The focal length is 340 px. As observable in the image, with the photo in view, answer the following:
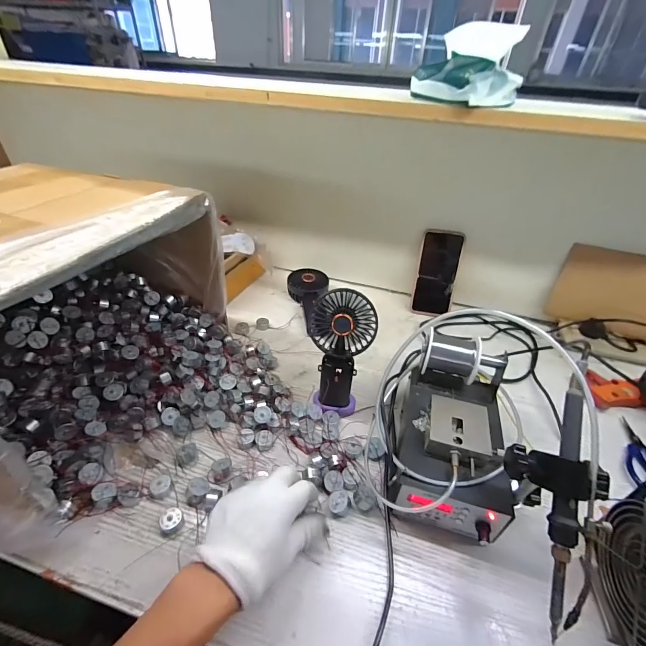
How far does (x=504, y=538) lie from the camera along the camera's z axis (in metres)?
0.370

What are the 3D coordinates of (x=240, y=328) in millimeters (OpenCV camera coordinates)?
(-152, 11, 626)

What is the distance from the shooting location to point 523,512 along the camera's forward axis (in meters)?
0.387

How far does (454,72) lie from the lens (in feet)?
1.403

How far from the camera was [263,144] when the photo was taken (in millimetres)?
826

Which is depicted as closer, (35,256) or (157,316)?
(35,256)

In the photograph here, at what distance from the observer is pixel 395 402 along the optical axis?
0.502 metres

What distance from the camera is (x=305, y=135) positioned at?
80.4cm

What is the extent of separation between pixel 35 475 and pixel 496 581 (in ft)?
1.595

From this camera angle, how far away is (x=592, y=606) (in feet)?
1.078

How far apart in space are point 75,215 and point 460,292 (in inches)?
25.11

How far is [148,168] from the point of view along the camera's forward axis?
76.6 cm

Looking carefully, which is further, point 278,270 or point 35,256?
point 278,270

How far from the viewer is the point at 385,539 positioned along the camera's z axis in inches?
14.49

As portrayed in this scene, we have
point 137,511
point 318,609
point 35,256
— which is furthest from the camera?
point 137,511

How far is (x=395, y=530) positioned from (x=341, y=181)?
0.698 meters

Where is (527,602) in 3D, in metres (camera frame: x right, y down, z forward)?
(0.200, 0.272, 0.331)

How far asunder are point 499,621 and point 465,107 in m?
0.553

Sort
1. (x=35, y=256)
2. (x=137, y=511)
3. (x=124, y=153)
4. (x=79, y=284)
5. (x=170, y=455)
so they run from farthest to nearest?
1. (x=124, y=153)
2. (x=79, y=284)
3. (x=170, y=455)
4. (x=137, y=511)
5. (x=35, y=256)

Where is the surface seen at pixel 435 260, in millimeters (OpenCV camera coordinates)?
(289, -160, 870)

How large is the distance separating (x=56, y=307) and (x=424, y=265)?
779 millimetres

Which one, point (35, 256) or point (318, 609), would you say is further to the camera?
point (318, 609)

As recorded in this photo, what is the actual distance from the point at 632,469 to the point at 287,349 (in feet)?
1.684
